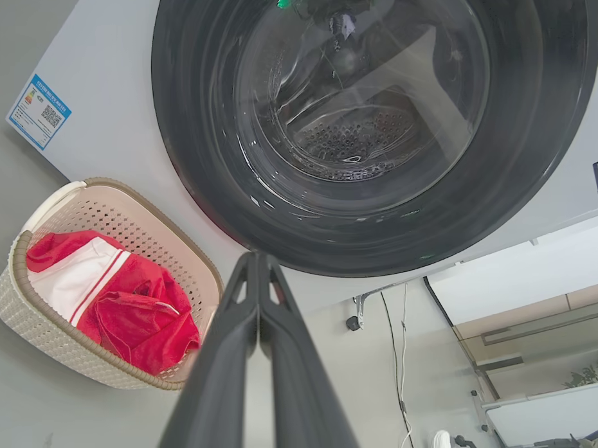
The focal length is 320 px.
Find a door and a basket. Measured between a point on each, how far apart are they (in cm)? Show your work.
Door: pixel (519, 177), depth ≈ 33.9 cm
Basket: pixel (43, 332), depth ≈ 31.1 cm
Gap across the image ≈ 52.5 cm
Depth gap = 33.9 - 31.1 = 2.8 cm
Total distance = √(gap across the image² + depth gap²) = √(52.5² + 2.8²) = 52.6 cm
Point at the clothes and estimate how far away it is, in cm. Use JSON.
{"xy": [134, 306], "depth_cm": 40.3}
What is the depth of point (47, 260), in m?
0.40
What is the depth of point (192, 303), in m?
0.52
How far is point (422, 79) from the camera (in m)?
0.36
